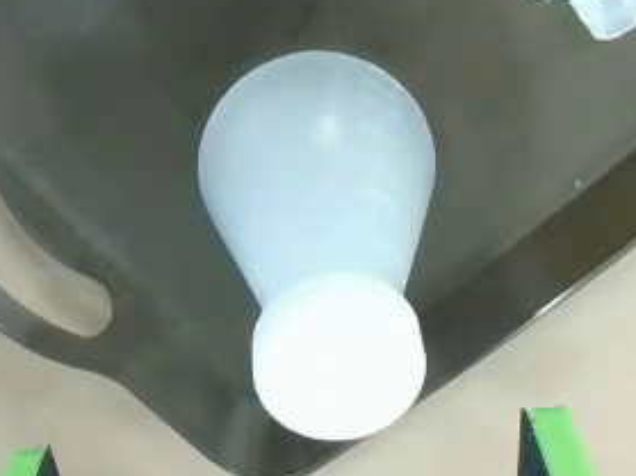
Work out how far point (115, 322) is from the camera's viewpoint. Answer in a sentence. The distance from the camera to point (115, 322) is 12.7 in.
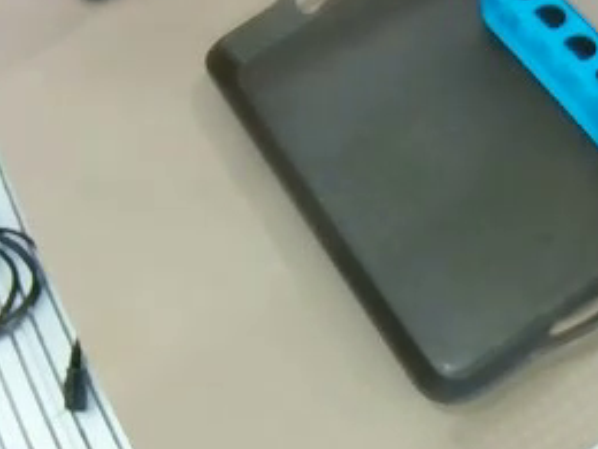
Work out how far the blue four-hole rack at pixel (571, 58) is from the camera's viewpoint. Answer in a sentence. The distance from the camera to the blue four-hole rack at pixel (571, 58) is 23.9 in.
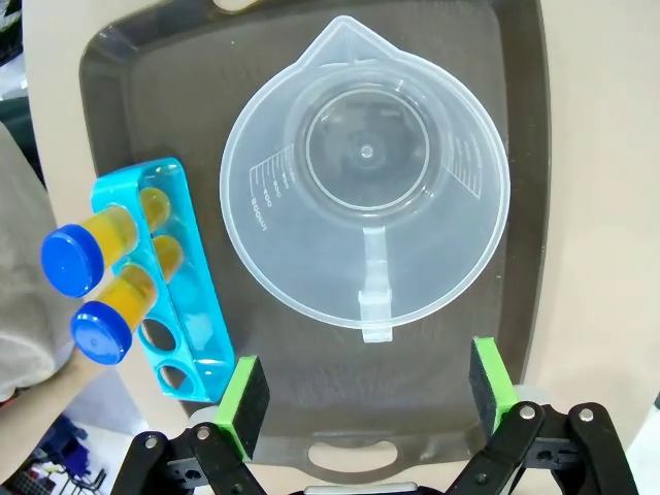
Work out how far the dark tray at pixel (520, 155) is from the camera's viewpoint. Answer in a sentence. The distance from the camera to the dark tray at pixel (520, 155) is 8.0 in.
